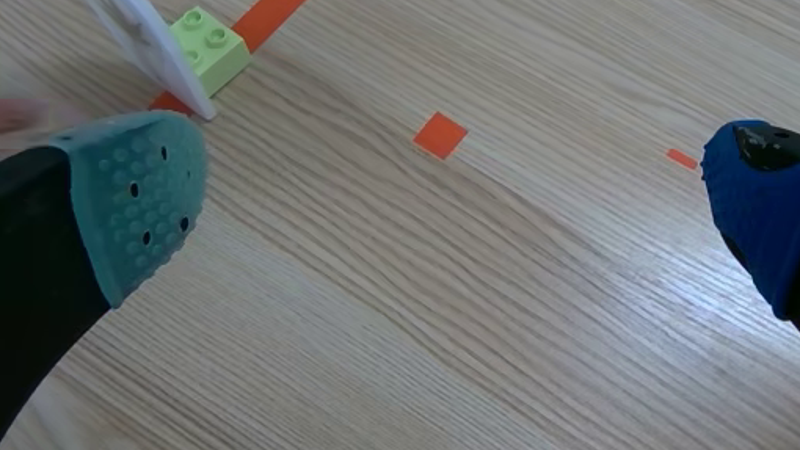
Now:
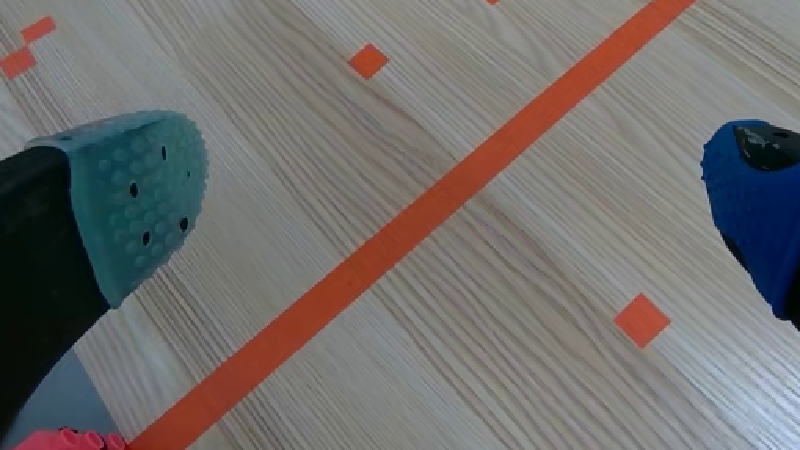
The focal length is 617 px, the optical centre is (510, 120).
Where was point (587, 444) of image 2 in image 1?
[400, 253]
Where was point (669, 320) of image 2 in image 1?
[466, 130]
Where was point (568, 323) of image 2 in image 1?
[369, 151]
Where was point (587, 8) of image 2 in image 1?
out of view
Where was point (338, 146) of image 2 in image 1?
[93, 26]
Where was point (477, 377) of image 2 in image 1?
[281, 217]
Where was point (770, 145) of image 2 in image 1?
on the gripper
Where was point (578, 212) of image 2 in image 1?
[366, 50]
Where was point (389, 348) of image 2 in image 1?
hidden
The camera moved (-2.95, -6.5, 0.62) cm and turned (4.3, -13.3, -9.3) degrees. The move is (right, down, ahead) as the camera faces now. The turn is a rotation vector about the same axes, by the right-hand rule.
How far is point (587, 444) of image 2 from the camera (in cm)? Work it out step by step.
In image 1: (400, 253)
Lens distortion: small
Corrected for the turn = (400, 253) rotated by (-4.3, 13.3, 9.3) degrees = (519, 291)
Parallax in y = 291 - 444 = -153 px
Pixels from centre = 291 - 120 = 171 px
Depth = (focal length * move down - pixels from centre * move ahead) / parallax = (617 * (-6.5) - 171 * 0.62) / (-153) = (-4010.5 - 106.02) / (-153) = -4116.52 / (-153) = 26.9 cm
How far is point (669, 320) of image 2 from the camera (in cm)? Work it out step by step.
In image 1: (466, 130)
Lens distortion: small
Corrected for the turn = (466, 130) rotated by (-4.3, 13.3, 9.3) degrees = (605, 181)
Parallax in y = 181 - 320 = -139 px
Pixels from centre = 181 - 120 = 61 px
Depth = (focal length * move down - pixels from centre * move ahead) / parallax = (617 * (-6.5) - 61 * 0.62) / (-139) = (-4010.5 - 37.82) / (-139) = -4048.32 / (-139) = 29.1 cm
